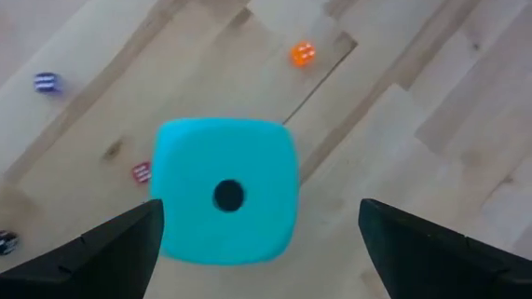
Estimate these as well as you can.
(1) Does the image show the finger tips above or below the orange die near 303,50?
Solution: Below
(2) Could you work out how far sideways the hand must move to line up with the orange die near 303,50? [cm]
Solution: 4.1 cm to the right
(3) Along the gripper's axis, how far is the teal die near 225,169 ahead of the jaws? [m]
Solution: 0.050 m
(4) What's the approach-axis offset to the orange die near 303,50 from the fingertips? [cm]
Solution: 15.1 cm
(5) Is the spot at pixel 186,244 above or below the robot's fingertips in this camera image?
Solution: Below
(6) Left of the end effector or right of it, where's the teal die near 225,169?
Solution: Left
